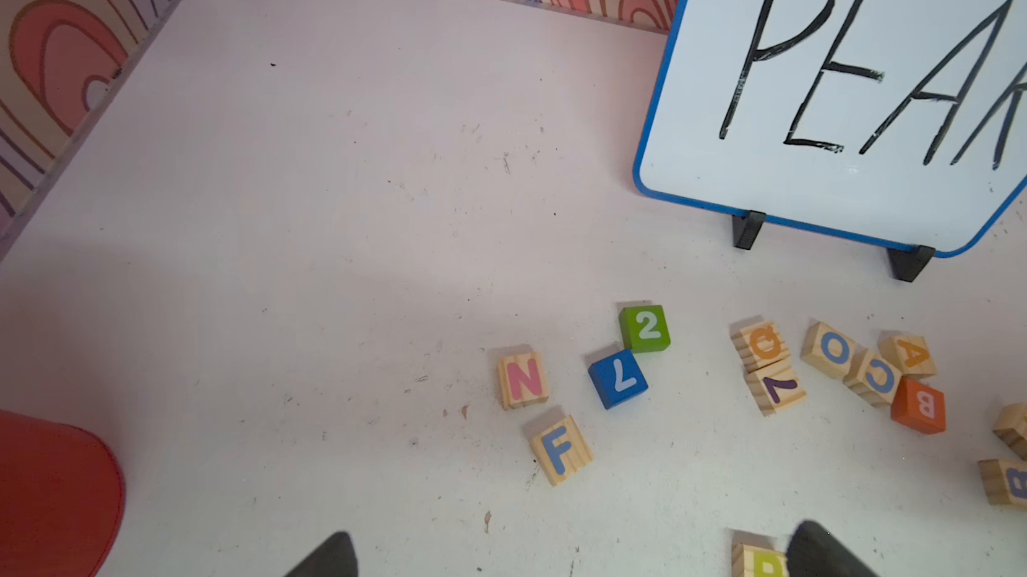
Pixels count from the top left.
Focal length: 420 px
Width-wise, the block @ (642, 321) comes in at 3.3cm.
